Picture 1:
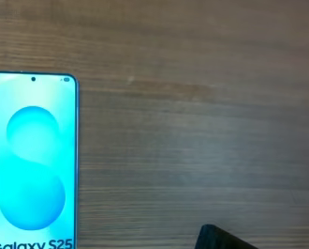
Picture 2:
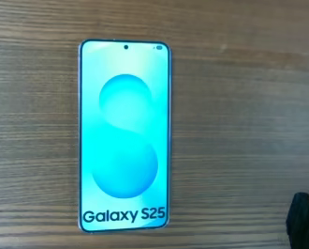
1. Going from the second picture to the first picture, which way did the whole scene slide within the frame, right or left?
left
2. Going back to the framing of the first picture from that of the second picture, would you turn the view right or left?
right
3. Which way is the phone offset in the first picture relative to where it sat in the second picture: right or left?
left
